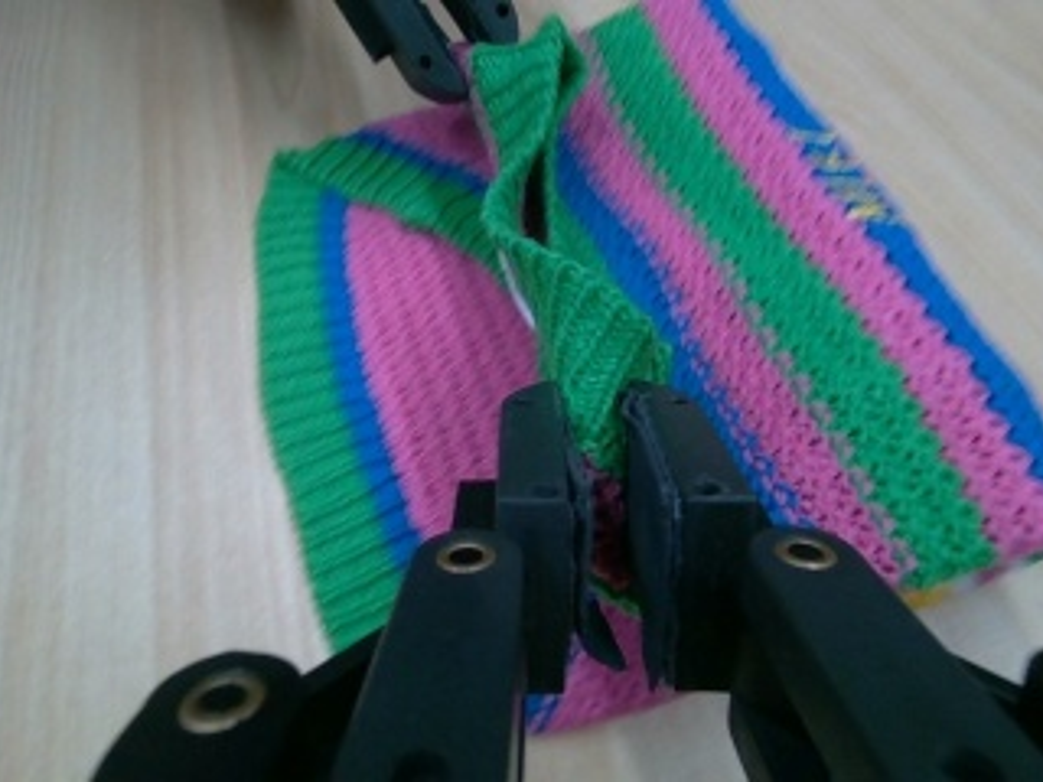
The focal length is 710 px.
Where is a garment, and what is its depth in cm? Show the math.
Position in the image: (718, 272)
Opposite edges: (263, 341), (945, 285)
Size in pixels = sqrt((945 - 263)**2 + (341 - 285)**2) = 684 px
True size ~ 15.0 cm
Depth = focal length * true size / size in pixels = 710 * 15.0 / 684 = 15.6 cm
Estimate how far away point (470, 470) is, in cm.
15.0
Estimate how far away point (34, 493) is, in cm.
15.1
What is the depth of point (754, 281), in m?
0.153
